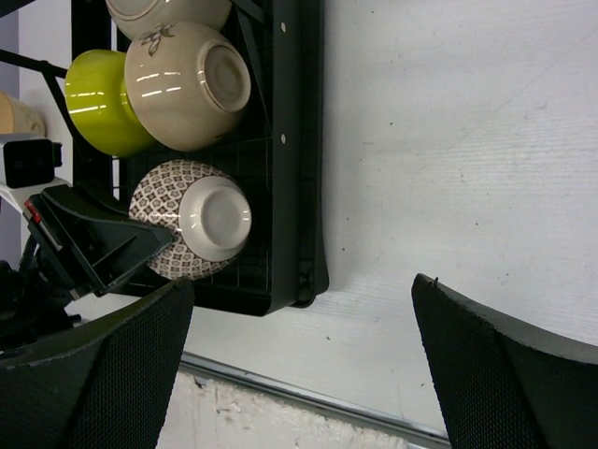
The arm's lateral step to align the jaws with the dish rack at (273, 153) is 2.6 cm left.
The approach depth from the fingertips to the dish rack is about 16.0 cm.
In the comparison of the lime-yellow bowl at (98, 105) and the patterned bowl at (188, 196), the gripper's nearest is the patterned bowl.
